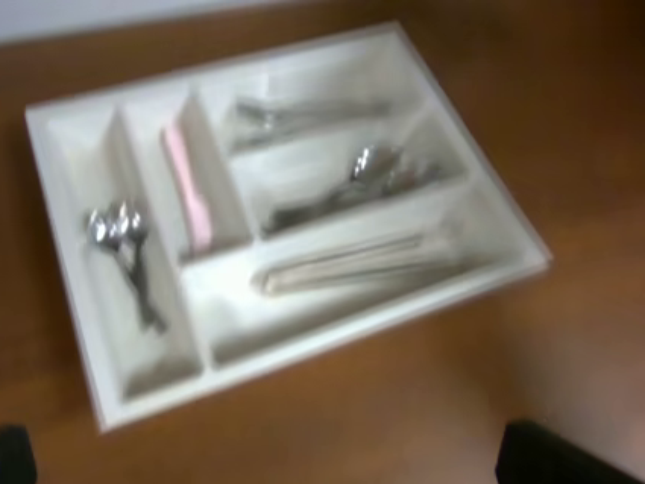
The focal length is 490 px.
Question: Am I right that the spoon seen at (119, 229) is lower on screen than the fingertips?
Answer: no

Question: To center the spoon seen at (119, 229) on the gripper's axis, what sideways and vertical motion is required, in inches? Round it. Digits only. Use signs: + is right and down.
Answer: (-6, 4)

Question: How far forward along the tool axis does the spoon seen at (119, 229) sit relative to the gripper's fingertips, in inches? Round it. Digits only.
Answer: 15

